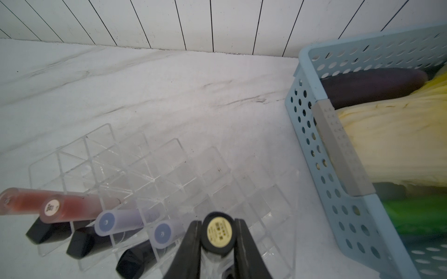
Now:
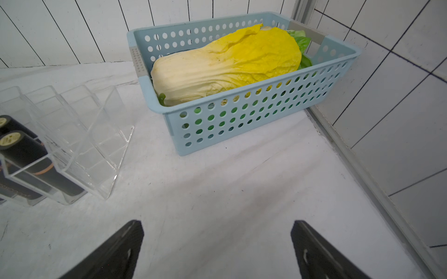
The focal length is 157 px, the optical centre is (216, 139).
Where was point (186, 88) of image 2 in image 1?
[386, 177]
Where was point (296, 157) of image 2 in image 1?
out of view
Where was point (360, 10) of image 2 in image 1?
out of view
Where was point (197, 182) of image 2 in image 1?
out of view
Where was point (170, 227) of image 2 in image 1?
out of view
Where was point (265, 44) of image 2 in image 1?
out of view
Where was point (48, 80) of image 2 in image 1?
[159, 69]
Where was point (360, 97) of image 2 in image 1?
out of view
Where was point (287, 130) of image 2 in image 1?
out of view
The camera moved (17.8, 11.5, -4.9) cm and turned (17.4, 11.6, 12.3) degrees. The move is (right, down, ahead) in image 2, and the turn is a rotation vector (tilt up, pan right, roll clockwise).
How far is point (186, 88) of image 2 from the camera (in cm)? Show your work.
In image 1: (386, 177)
Lens distortion: small
With the camera's turn undone = (386, 177) rotated by (-17.4, -11.6, -12.3) degrees = (347, 188)
Disparity in x = 347 - 186 = 161 px
Pixels from centre = 347 - 216 = 131 px
Depth = (focal length * move right - pixels from centre * move ahead) / disparity = (157 * 17.8 - 131 * (-4.9)) / 161 = (2794.6 - (-641.9)) / 161 = 3436.5 / 161 = 21.3 cm
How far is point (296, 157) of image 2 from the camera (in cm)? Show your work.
In image 1: out of view, so can't triangulate
Depth by eye: about 21.5 cm
